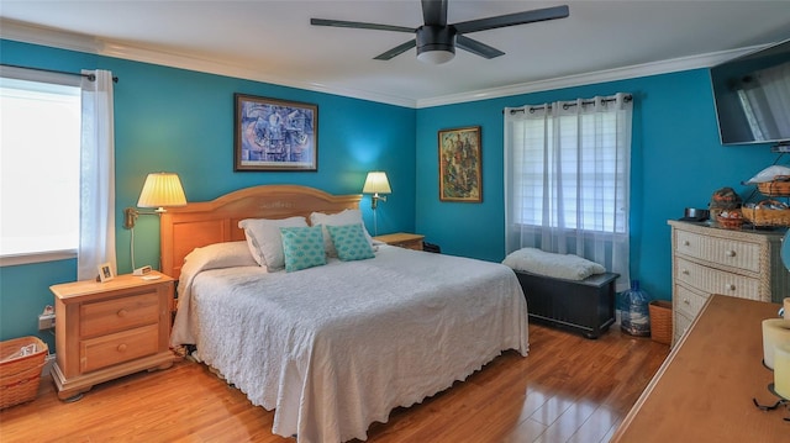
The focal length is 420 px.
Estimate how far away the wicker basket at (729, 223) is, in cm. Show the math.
Endpoints: (716, 221), (743, 224)
Actual span: about 17.9 cm
Apparent span = sqrt((743 - 716)^2 + (224 - 221)^2) = 27 px
Depth = focal length * actual span / apparent span = 420 * 17.9 / 27 = 278.4 cm
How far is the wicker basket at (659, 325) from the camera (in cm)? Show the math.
Endpoints: (660, 300), (661, 343)
Actual span: about 36.2 cm
Apparent span = sqrt((661 - 660)^2 + (343 - 300)^2) = 43 px
Depth = focal length * actual span / apparent span = 420 * 36.2 / 43 = 353.6 cm
